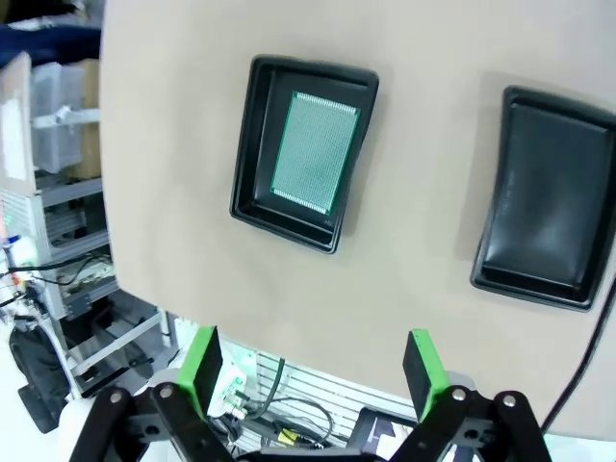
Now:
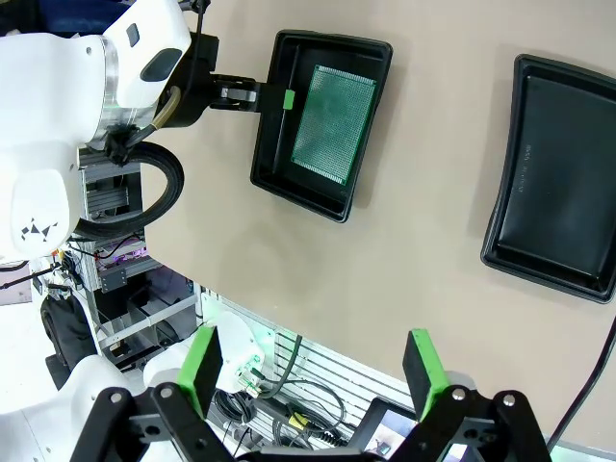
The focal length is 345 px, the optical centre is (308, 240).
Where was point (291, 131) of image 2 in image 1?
[270, 161]
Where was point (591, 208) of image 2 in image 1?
[572, 226]
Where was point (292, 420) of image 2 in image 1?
[281, 436]
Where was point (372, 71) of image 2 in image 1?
[354, 99]
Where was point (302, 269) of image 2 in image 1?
[288, 298]
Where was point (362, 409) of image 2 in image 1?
[351, 420]
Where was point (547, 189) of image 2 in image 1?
[530, 211]
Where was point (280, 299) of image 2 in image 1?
[266, 328]
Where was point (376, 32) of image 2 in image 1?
[360, 59]
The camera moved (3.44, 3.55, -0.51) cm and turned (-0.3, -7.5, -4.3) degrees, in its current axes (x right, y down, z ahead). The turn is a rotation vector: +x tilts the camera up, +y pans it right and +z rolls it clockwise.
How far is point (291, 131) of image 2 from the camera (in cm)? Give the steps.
In image 1: (270, 161)
Lens distortion: small
Corrected for the turn = (270, 161) rotated by (0.3, 7.5, 4.3) degrees = (321, 159)
Shift in x = 321 - 291 = 30 px
Pixels from centre = 321 - 308 = 13 px
Depth = (focal length × move right - pixels from centre × move ahead) / shift = (345 × 3.44 - 13 × (-0.51)) / 30 = (1186.8 - (-6.63)) / 30 = 1193.43 / 30 = 39.8 cm
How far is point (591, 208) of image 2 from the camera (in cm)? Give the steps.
In image 1: (572, 226)
Lens distortion: too large to triangulate
Depth ≈ 23.7 cm
